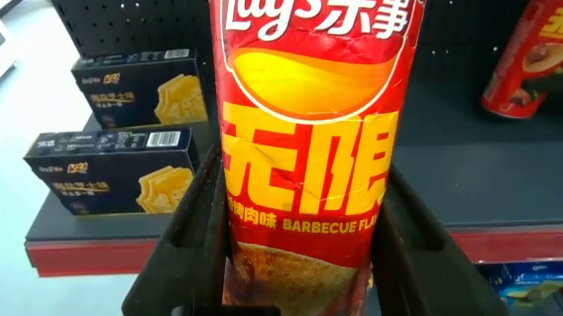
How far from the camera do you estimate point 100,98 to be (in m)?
0.436

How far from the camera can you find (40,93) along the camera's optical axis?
193.9cm

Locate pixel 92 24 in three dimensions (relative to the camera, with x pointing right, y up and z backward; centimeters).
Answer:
(-27.2, 19.3, -47.2)

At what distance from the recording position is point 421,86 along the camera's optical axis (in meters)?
0.533

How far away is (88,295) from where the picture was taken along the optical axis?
122.6 centimetres

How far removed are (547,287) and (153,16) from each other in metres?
0.830

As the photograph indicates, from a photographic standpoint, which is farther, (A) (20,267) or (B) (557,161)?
(A) (20,267)

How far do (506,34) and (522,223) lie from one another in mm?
315

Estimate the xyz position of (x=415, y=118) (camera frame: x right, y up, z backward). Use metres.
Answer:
(0.195, 0.056, -0.484)

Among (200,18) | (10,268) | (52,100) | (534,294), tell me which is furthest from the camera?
(52,100)

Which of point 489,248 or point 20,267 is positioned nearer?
point 489,248

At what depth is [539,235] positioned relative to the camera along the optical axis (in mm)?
365

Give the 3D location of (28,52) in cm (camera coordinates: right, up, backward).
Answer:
(-172.6, 71.9, -221.1)

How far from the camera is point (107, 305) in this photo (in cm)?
120.8

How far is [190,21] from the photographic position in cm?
48.1

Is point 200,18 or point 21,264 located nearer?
point 200,18

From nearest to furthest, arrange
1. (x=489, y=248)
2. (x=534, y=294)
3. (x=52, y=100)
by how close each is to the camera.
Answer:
(x=489, y=248), (x=534, y=294), (x=52, y=100)

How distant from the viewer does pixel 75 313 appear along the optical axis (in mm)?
1184

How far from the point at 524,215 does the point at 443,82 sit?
249mm

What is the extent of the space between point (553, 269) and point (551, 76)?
0.409 metres

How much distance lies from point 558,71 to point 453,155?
144 mm

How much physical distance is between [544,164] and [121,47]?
60.7 cm

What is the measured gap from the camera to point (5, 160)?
162.2cm
